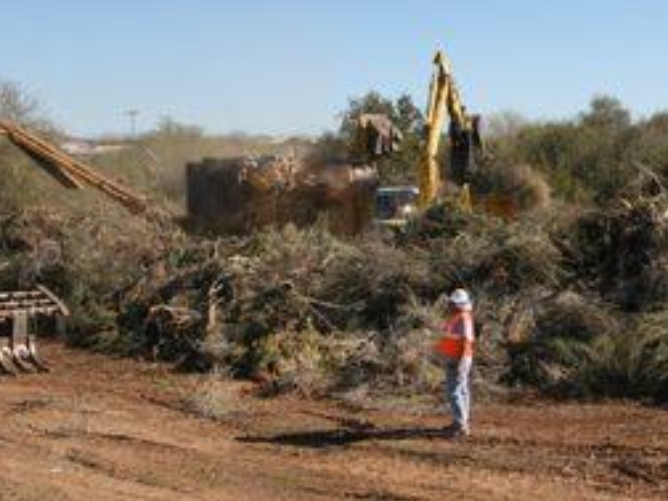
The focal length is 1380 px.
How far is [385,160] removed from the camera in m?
26.2

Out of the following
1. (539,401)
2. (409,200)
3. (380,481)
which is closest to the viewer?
(380,481)

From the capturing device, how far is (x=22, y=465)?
11.5 metres

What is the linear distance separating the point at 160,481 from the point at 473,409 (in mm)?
3650

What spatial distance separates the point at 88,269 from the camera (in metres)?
18.8

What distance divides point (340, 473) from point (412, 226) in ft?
23.7

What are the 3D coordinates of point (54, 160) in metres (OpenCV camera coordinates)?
(-4.69, -1.53, 23.63)

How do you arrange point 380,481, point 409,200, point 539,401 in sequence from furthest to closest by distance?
point 409,200 > point 539,401 > point 380,481

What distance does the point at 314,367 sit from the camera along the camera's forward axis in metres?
15.0

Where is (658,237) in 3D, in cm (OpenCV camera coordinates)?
(364, -15, 1522)

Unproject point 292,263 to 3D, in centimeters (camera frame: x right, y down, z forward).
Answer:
(-50, 16, 1706)

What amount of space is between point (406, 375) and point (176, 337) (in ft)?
11.6

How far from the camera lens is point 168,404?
14.3 m

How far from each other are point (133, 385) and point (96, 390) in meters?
0.43

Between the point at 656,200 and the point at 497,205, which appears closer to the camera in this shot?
the point at 656,200

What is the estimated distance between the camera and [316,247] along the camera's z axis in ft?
57.1

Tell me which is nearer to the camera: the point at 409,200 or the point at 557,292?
the point at 557,292

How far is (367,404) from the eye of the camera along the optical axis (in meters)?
13.8

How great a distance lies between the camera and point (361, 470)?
11.2 m

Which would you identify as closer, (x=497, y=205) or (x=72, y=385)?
(x=72, y=385)

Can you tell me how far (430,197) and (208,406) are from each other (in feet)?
24.2

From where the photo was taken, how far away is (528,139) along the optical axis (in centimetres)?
3024

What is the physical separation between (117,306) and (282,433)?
591 centimetres
